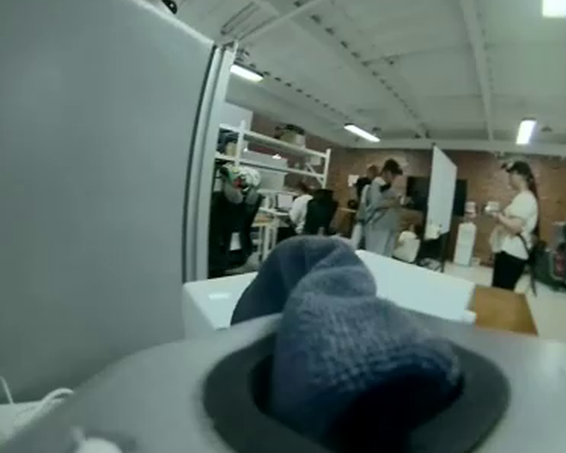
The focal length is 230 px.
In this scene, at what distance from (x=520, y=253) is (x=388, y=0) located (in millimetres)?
2395

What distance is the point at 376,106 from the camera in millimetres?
3584

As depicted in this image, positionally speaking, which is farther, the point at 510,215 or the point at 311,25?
the point at 311,25

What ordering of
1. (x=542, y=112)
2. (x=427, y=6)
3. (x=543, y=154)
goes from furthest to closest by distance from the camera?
(x=543, y=154) → (x=542, y=112) → (x=427, y=6)

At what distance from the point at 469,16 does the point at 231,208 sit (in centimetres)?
251.0

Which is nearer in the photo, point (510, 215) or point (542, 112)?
point (510, 215)

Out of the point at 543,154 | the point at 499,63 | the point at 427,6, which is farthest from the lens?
the point at 543,154

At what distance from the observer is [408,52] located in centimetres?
187.6

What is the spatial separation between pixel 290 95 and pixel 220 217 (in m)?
2.839

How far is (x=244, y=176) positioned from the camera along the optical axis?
186.2cm

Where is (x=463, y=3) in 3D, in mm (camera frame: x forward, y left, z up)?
(831, -1186, 1577)

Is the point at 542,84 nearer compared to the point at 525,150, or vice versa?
the point at 542,84

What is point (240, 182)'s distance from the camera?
1.856 m

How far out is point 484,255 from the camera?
337.7cm

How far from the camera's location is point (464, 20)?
1108mm

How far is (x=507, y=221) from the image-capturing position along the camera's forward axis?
1.199m

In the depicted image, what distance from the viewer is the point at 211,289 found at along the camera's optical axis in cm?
31.1

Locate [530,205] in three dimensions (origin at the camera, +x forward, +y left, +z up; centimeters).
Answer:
(107.9, -178.5, 9.5)

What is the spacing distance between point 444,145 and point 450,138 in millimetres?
226

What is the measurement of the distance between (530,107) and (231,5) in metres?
4.255

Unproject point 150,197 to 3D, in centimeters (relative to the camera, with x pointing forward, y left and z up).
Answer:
(44.2, 26.3, 5.1)

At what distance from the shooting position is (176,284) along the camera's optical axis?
1.697ft

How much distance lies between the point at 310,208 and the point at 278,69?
2166 mm
